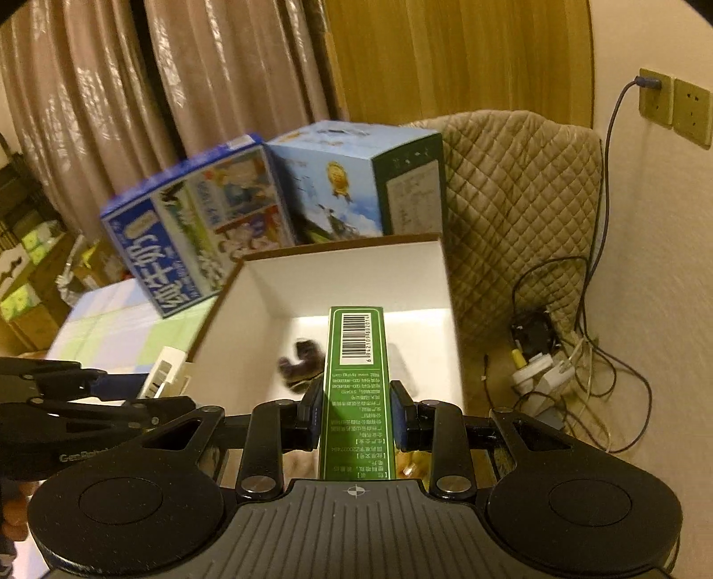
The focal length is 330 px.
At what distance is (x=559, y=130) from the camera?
1.523ft

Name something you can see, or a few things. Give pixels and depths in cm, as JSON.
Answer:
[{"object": "green carton", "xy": [357, 370], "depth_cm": 13.4}]

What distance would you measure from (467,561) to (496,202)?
604 mm

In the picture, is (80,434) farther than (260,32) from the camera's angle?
No

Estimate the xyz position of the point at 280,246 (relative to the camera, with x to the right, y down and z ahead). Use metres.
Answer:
(-0.125, -0.105, 0.553)

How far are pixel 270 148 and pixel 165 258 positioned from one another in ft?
0.818

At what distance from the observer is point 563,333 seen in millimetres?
714

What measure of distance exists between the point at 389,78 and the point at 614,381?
30.05 inches

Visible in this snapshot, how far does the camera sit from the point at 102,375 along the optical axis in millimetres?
188

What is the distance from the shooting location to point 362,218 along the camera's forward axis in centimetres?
41.6

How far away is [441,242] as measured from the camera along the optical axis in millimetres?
358

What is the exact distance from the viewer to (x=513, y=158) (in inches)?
19.74

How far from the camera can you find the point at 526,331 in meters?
0.695

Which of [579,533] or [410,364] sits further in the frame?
[410,364]

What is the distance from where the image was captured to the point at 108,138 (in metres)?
1.151

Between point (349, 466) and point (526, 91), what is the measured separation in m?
0.655

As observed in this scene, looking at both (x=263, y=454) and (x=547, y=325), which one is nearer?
(x=263, y=454)

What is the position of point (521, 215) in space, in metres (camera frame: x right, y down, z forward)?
(0.320, -0.178, 0.568)
